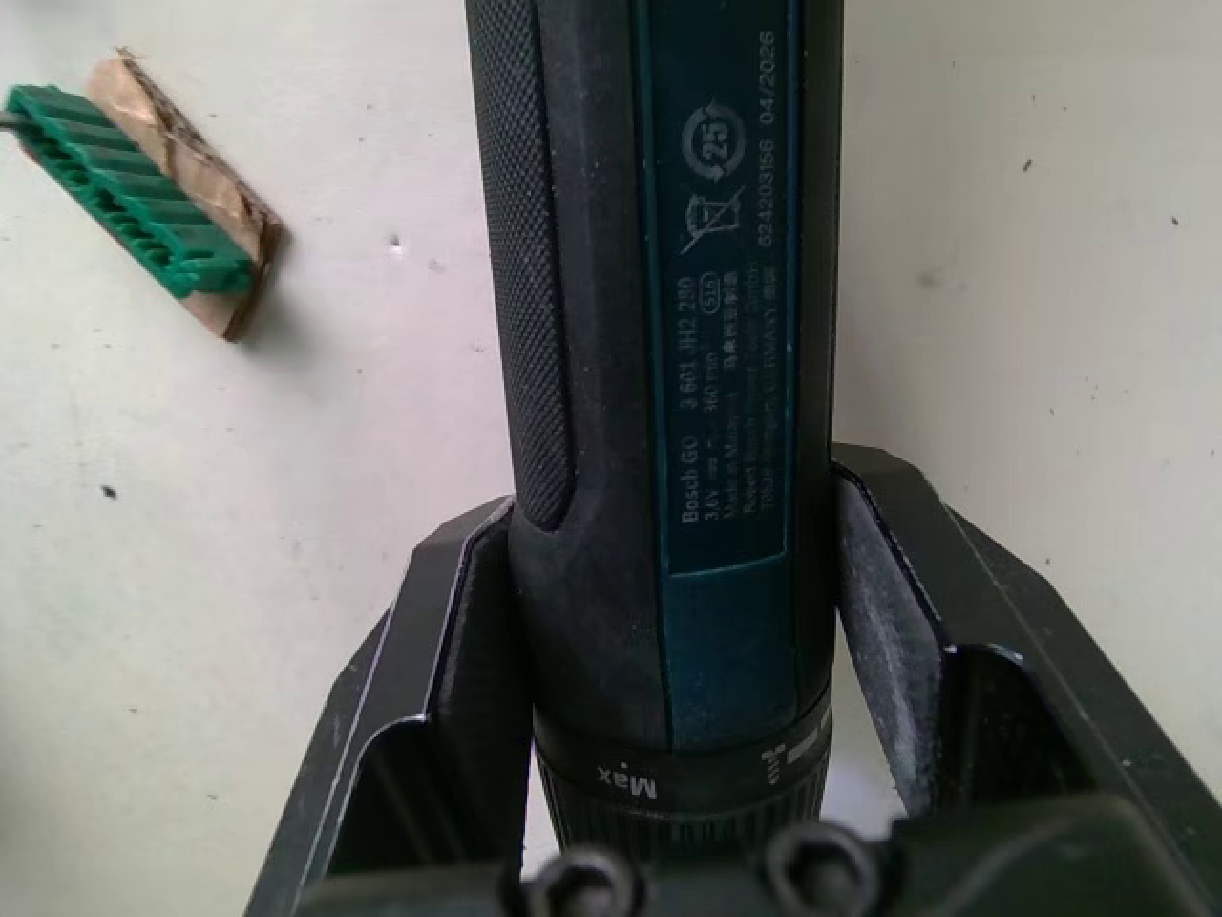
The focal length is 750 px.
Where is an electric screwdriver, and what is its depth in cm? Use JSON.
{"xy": [659, 134], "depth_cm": 6.1}
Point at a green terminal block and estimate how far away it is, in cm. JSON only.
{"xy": [69, 138], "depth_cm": 10.8}
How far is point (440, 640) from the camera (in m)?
0.066
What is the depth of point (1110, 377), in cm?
10.9
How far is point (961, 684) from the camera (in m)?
0.061
